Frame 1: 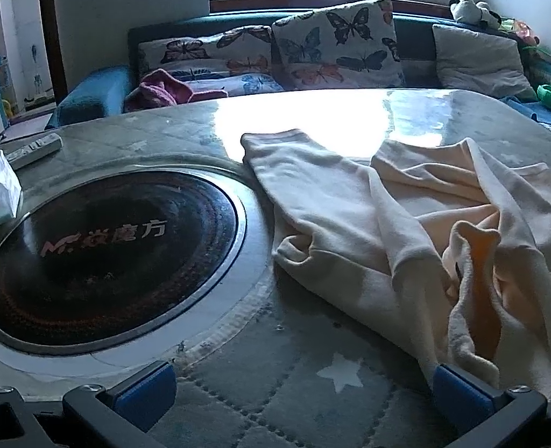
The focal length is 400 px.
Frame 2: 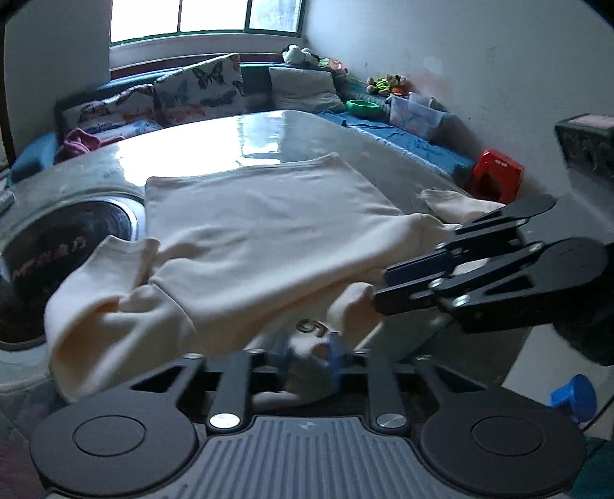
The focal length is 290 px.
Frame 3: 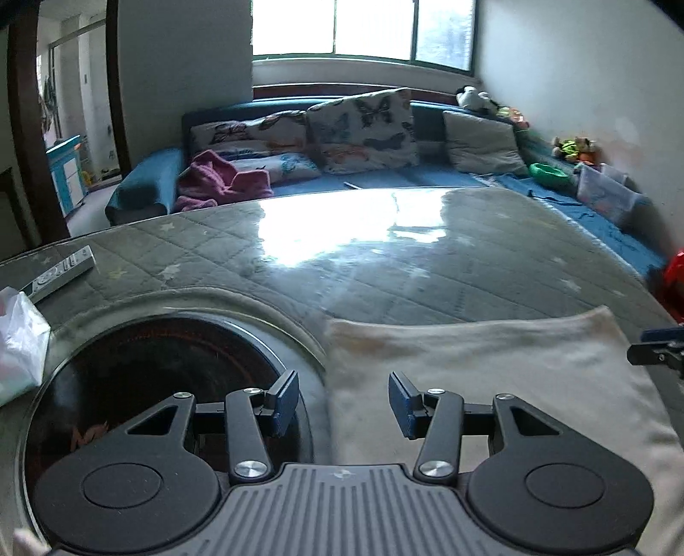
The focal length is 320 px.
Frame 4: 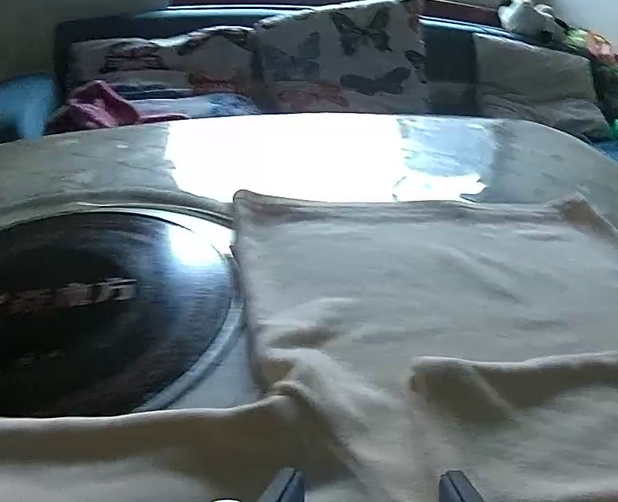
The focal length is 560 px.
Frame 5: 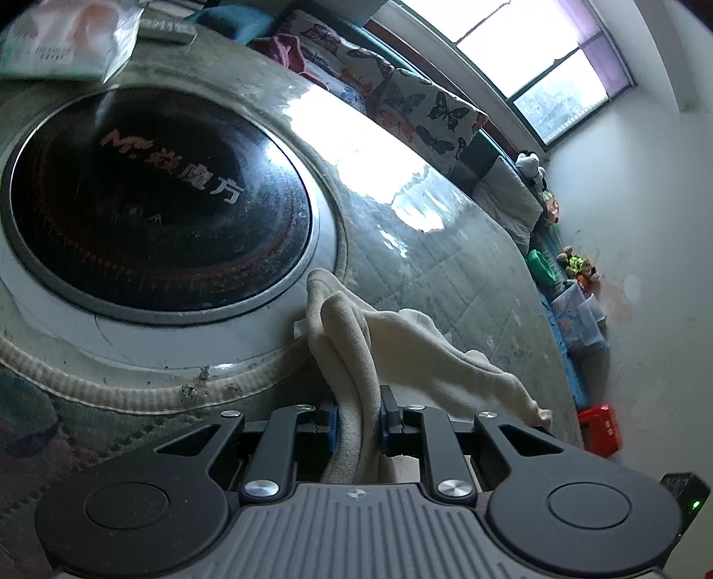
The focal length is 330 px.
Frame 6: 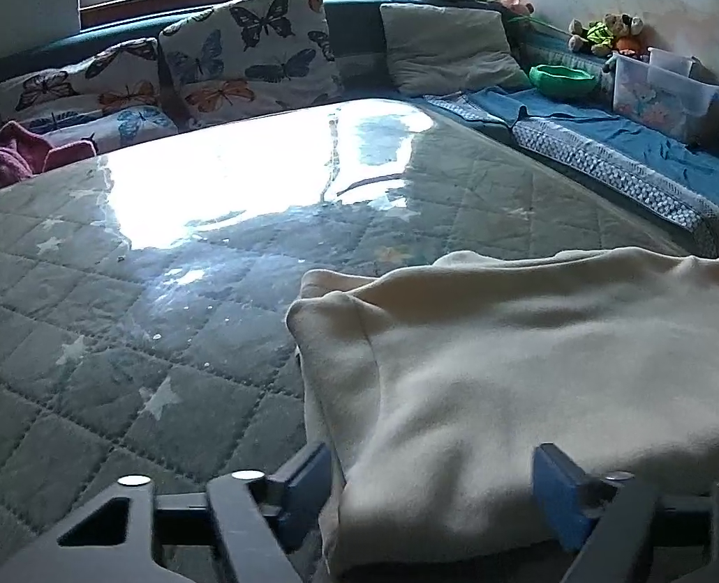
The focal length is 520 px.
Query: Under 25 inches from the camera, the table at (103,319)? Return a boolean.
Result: true
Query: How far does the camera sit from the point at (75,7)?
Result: approximately 57.3 inches
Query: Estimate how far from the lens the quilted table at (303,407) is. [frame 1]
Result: approximately 6.8 inches
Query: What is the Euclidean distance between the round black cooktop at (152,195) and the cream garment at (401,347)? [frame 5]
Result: approximately 7.0 inches
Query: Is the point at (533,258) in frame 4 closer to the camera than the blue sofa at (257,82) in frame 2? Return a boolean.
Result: true
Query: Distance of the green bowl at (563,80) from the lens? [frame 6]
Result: approximately 69.7 inches
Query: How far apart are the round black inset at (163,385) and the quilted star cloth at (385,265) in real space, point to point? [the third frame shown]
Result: approximately 8.9 inches
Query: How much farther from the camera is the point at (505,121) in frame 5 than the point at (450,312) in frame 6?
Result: 79.0 inches
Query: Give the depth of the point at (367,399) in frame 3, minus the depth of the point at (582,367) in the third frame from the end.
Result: -1.8 inches
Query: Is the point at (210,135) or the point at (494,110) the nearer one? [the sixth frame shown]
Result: the point at (210,135)
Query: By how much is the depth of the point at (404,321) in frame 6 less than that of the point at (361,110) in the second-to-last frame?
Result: 44.6 inches
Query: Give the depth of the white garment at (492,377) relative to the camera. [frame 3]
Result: approximately 7.9 inches
